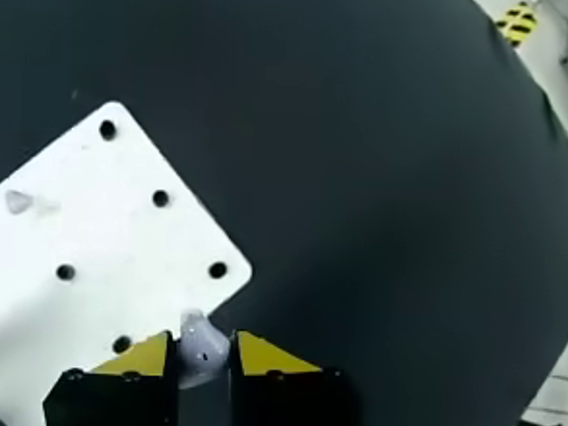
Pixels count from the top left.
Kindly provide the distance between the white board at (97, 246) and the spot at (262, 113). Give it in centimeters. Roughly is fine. Roughly 15 cm.
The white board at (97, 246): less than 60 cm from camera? Yep
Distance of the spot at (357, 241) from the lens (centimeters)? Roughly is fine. 31 cm or so.
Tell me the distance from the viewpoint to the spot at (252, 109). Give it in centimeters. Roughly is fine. That's 30 cm.
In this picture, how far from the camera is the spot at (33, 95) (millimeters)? Around 254 mm.
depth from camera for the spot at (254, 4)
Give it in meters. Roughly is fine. I'd estimate 0.31 m.
